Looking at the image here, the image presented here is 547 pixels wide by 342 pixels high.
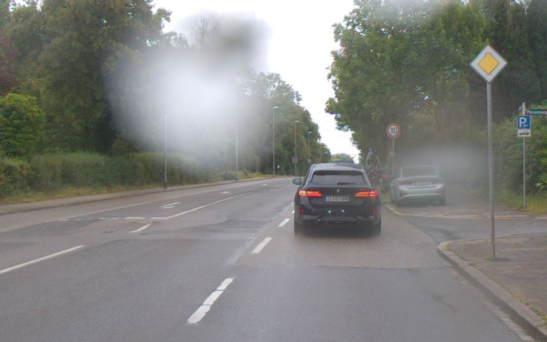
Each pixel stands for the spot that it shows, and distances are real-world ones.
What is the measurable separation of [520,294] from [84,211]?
18201 mm

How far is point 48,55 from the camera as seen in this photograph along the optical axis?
45187mm

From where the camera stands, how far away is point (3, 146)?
3700 centimetres

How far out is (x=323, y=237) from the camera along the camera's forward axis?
15.8m

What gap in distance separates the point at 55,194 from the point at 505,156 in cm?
2109

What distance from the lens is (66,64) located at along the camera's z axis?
166 feet

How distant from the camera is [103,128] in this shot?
52537 millimetres

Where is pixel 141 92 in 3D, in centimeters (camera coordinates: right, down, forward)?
(-779, -447, 4744)

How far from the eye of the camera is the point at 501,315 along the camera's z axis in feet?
25.5

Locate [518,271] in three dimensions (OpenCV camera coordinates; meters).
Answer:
(3.11, 1.22, 9.81)

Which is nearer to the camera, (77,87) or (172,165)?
(77,87)

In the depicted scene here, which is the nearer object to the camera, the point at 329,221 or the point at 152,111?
the point at 329,221

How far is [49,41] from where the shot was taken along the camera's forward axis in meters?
48.1

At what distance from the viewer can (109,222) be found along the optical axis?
19.8 metres

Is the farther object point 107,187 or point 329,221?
point 107,187

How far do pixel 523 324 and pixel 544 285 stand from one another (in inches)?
58.7

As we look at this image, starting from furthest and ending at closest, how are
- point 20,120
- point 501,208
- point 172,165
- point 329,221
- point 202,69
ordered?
point 202,69, point 172,165, point 20,120, point 501,208, point 329,221

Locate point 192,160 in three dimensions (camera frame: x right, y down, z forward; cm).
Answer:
(-705, -87, 6937)

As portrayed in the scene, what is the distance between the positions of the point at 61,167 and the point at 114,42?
9050 mm

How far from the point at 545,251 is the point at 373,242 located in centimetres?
460

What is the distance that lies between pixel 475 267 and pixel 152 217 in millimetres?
11645

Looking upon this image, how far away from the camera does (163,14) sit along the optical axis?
53690 millimetres

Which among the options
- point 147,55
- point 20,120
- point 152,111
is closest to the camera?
point 20,120
